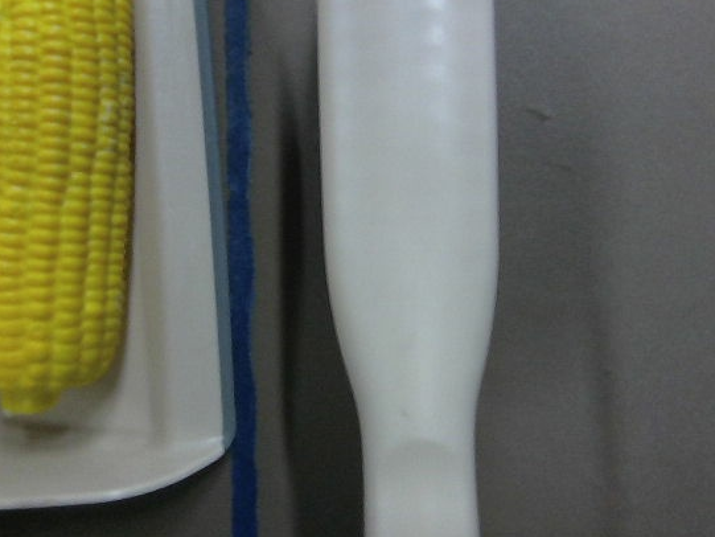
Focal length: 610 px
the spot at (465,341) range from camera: 12.5 cm
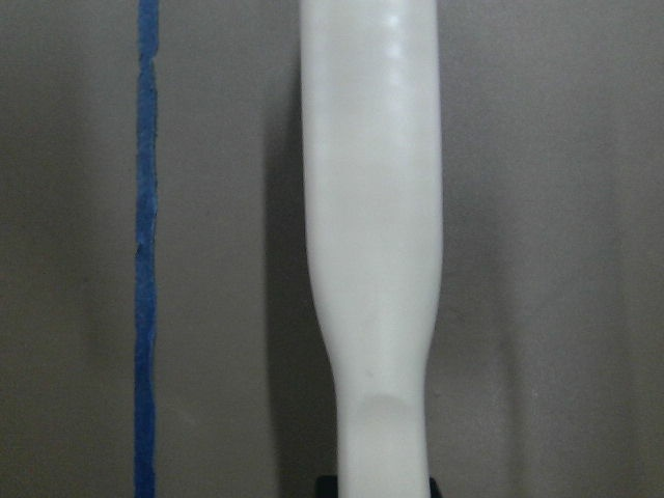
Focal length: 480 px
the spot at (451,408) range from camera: 21.3 cm
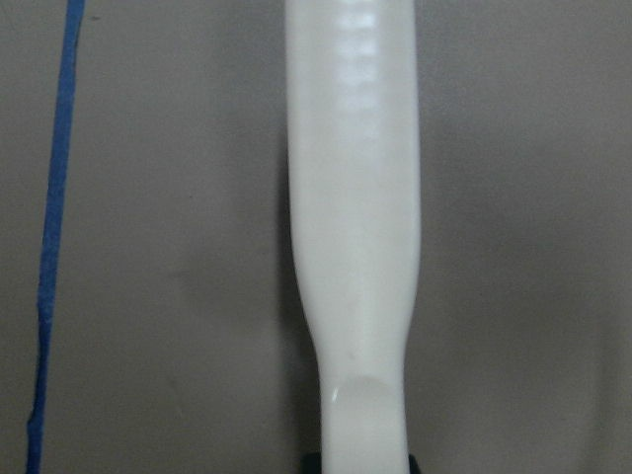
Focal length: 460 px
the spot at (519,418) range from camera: 23.6 cm
